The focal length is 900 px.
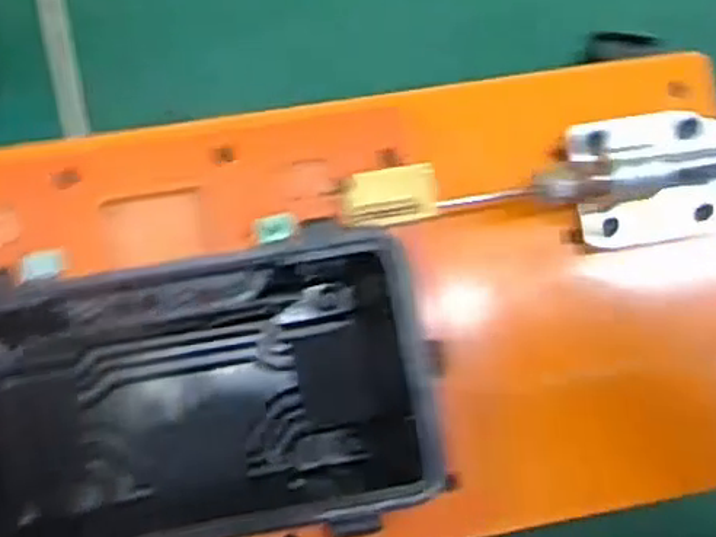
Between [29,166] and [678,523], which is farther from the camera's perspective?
[678,523]

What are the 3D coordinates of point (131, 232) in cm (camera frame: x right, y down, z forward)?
(-8.2, -1.3, 32.2)

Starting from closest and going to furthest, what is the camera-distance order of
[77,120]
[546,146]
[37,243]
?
[37,243]
[546,146]
[77,120]

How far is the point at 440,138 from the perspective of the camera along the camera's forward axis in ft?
1.13

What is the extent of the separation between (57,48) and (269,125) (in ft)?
0.52

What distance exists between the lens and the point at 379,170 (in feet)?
1.08

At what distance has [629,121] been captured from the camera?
0.37 m

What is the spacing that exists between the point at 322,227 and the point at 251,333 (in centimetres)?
8.1

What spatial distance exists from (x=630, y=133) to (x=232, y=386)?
0.19 m

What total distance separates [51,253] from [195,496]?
123mm

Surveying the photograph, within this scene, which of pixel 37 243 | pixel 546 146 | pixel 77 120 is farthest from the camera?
pixel 77 120

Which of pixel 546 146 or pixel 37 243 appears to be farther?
pixel 546 146

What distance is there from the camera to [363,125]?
1.102 ft

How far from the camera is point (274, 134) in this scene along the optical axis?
332 mm

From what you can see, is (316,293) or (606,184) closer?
(606,184)

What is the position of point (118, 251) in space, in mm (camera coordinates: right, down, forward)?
(-86, -6, 320)

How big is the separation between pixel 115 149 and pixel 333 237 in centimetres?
8.5

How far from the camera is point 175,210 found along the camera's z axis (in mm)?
327

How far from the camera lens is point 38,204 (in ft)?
1.03

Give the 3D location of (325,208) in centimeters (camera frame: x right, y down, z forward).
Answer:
(-1.2, -2.1, 32.6)

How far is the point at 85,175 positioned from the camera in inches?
12.55

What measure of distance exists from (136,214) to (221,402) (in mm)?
97

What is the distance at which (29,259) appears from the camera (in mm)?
308
